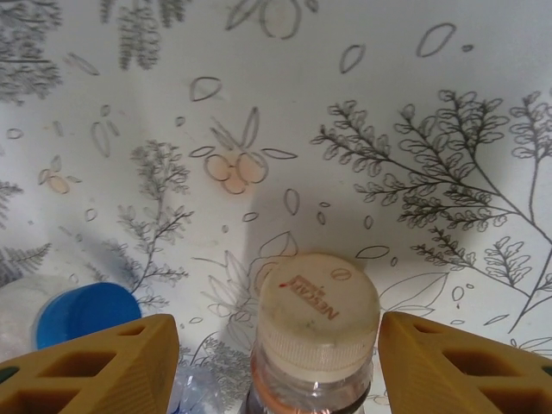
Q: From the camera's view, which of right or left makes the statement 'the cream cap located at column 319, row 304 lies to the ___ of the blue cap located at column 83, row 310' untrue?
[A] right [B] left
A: [B] left
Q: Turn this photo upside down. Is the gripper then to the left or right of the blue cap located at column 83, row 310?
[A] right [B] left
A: [B] left
